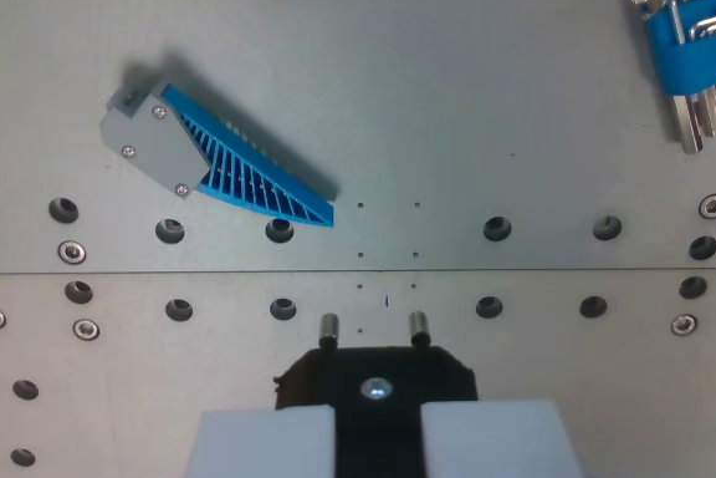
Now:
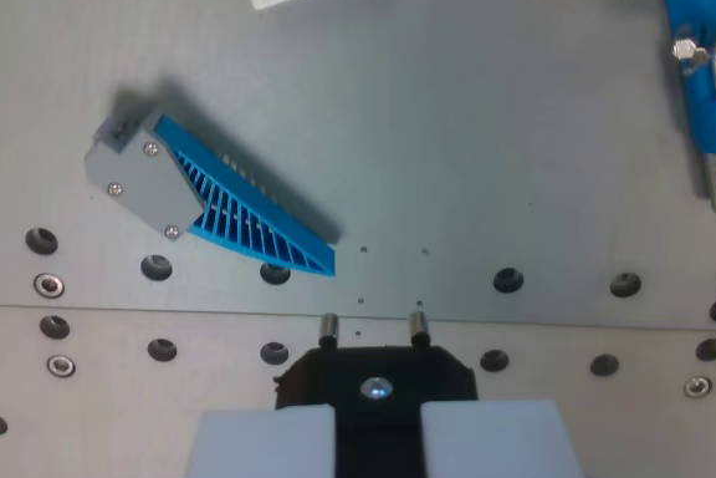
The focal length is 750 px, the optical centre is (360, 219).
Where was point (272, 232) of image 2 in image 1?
[274, 189]
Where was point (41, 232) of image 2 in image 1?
[63, 202]
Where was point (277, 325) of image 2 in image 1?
[285, 282]
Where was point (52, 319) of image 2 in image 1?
[76, 285]
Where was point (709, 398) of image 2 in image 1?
[695, 336]
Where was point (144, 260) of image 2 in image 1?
[158, 225]
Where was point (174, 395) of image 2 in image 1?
[192, 353]
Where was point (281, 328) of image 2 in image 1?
[288, 284]
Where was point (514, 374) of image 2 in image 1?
[507, 319]
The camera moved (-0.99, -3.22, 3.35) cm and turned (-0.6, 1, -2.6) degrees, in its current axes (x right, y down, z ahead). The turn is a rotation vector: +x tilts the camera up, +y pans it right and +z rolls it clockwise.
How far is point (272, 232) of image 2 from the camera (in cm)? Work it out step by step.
Same point in image 1: (274, 189)
Lens distortion: small
Corrected for the turn = (274, 189) rotated by (0.6, -1, 2.6) degrees = (262, 177)
Parallax in y = 177 − 232 = -55 px
Pixels from centre = 177 − 219 = -42 px
Depth = (focal length × move down − pixels from centre × move ahead) ÷ parallax = (750 × (-3.22) − (-42) × 3.35) ÷ (-55) = (-2415 − (-140.7)) ÷ (-55) = -2274.3 ÷ (-55) = 41.4 cm
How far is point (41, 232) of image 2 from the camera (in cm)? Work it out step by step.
Same point in image 1: (63, 202)
Lens distortion: small
Corrected for the turn = (63, 202) rotated by (0.6, -1, 2.6) degrees = (49, 180)
Parallax in y = 180 − 232 = -52 px
Pixels from centre = 180 − 219 = -39 px
Depth = (focal length × move down − pixels from centre × move ahead) ÷ parallax = (750 × (-3.22) − (-39) × 3.35) ÷ (-52) = (-2415 − (-130.65)) ÷ (-52) = -2284.35 ÷ (-52) = 43.9 cm
